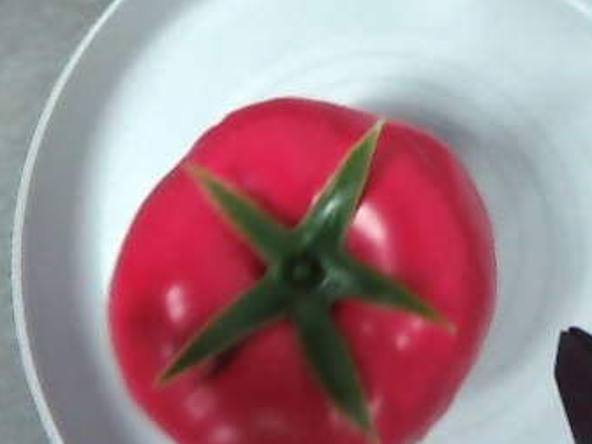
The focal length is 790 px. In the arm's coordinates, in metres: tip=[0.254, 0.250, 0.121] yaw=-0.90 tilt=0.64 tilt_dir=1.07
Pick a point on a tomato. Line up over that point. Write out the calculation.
Tomato: at (303, 288)
Spot straight below the gripper: (300, 353)
Error right in the picture ≈ 0.000 m
Error up in the picture ≈ 0.011 m
Picture right, in the arm's axes = (cos(yaw), sin(yaw)) = (cos(-0.90), sin(-0.90)) = (0.622, -0.783)
Picture up, in the arm's axes = (-sin(yaw), cos(yaw)) = (0.783, 0.622)
Move = error right × picture right + error up × picture up = 0.000 × (0.622, -0.783) + 0.011 × (0.783, 0.622) = (0.009, 0.007) m
New position = tip + move = (0.254, 0.250) + (0.009, 0.007) = (0.263, 0.257) m
Length of the move = √(0.009² + 0.007²) = 0.011 m
Lined up before moving (within 0.02 m)? 0.011 < 0.02, so yes
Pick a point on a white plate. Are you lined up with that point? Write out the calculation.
White plate: at (569, 62)
Spot straight below the gripper: (300, 353)
Error right in the picture ≈ 0.055 m
Error up in the picture ≈ 0.071 m
Picture right, in the arm's axes = (cos(yaw), sin(yaw)) = (cos(-0.90), sin(-0.90)) = (0.622, -0.783)
Picture up, in the arm's axes = (-sin(yaw), cos(yaw)) = (0.783, 0.622)
Move = error right × picture right + error up × picture up = 0.055 × (0.622, -0.783) + 0.071 × (0.783, 0.622) = (0.090, 0.001) m
New position = tip + move = (0.254, 0.250) + (0.090, 0.001) = (0.344, 0.251) m
Length of the move = √(0.090² + 0.001²) = 0.090 m
Lined up (within 0.02 m)? 0.090 ≥ 0.02, so no
